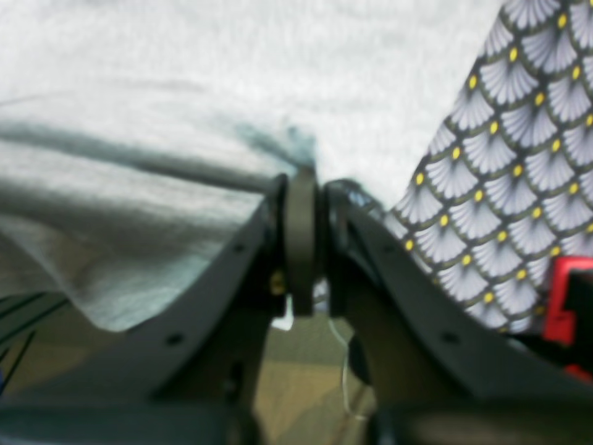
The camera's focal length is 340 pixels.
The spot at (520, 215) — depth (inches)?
It's about 7.7 inches away.
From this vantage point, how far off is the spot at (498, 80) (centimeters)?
18.0 centimeters.
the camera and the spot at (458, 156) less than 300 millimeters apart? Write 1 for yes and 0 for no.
1
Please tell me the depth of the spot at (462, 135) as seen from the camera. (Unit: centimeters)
About 18.6 centimeters.
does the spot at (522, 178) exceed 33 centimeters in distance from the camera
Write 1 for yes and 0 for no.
0
